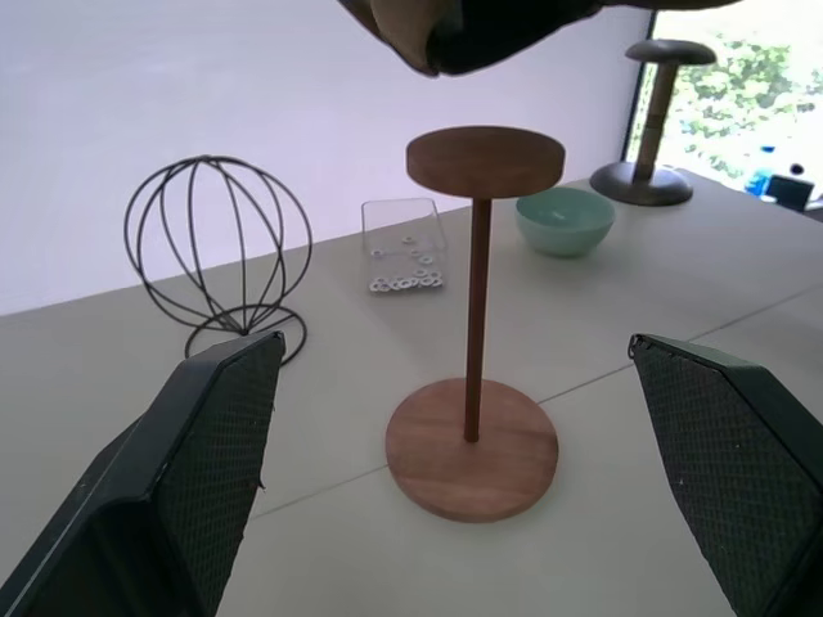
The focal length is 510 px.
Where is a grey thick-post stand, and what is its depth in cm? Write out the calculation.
Position in the image: (659, 130)
Edge pixels: (638, 204), (666, 39)
Apparent span = sqrt((666 - 638)^2 + (204 - 39)^2) = 167 px
Actual span ≈ 22.8 cm
Distance = focal length * actual span / apparent span = 510 * 22.8 / 167 = 69.6 cm
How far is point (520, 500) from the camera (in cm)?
36.4
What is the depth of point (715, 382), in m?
0.077
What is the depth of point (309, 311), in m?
0.572
